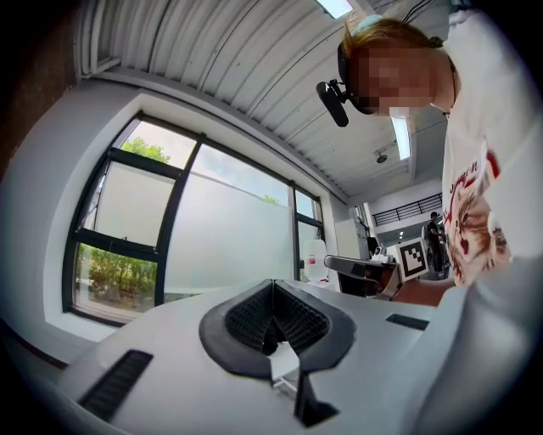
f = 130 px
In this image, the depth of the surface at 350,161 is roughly 2.36 m.
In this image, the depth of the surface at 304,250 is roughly 2.25 m.
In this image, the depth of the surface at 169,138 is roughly 1.19 m.
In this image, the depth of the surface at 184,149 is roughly 1.31 m.
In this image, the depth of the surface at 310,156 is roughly 2.37 m.
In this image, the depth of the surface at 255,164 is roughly 2.04 m.
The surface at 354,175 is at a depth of 2.80 m.
